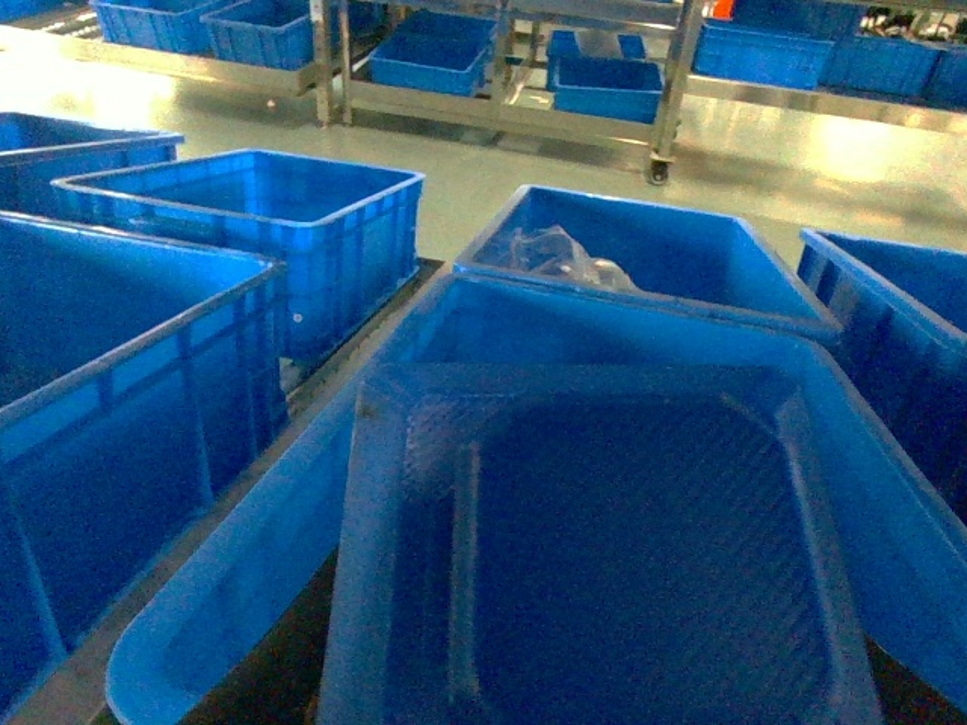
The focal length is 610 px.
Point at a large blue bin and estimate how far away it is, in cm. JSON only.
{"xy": [706, 248], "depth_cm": 92.8}
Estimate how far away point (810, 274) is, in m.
0.855
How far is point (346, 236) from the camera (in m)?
0.711
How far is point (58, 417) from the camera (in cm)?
30.9
